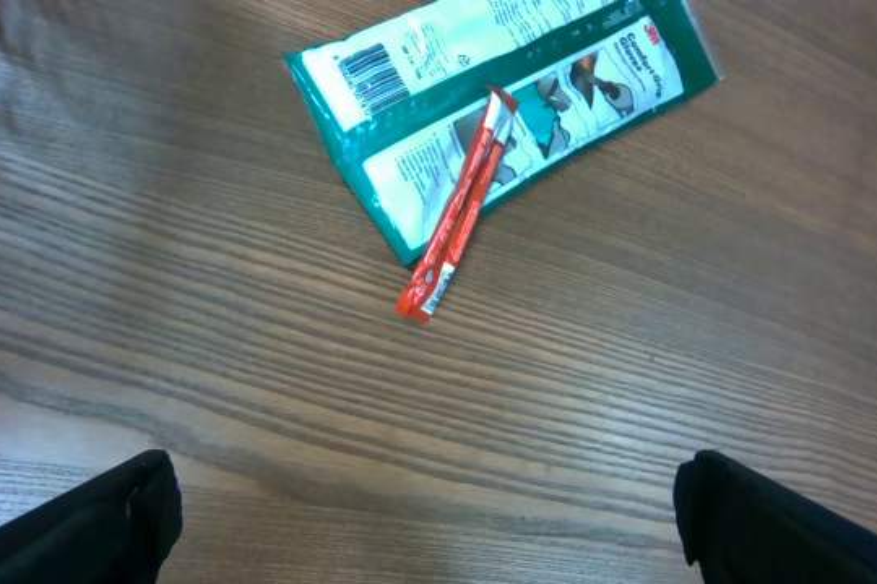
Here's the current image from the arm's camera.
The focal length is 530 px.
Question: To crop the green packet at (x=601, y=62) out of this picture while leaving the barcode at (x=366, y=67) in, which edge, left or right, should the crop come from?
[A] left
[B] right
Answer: [B] right

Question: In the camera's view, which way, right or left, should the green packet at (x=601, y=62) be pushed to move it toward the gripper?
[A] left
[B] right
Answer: [A] left

